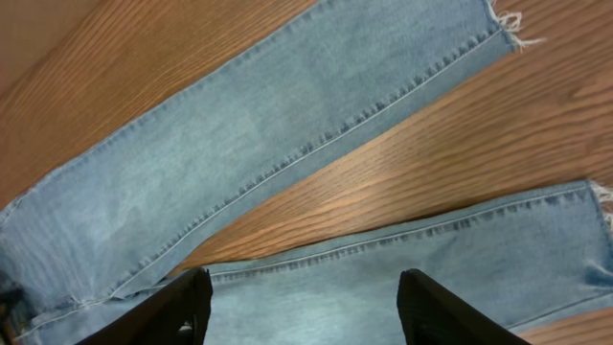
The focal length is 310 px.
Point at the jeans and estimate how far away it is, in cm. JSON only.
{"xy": [111, 219], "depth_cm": 48.0}
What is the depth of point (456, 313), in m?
0.064
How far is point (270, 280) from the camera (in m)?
0.412
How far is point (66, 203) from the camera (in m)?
0.504
